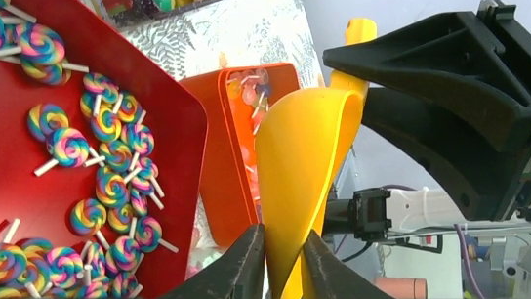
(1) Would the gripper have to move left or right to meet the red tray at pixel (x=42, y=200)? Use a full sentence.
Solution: In the photo, the red tray at pixel (x=42, y=200) is found to the left of the gripper.
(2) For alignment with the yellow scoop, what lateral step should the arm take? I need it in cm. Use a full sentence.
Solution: With respect to the gripper tips, the lateral displacement of the yellow scoop is 0.9 centimeters right.
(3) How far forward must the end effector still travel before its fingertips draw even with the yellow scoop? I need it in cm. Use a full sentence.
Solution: The forward offset of the yellow scoop from the gripper's fingertips along the gripper's axis is 2.7 centimeters.
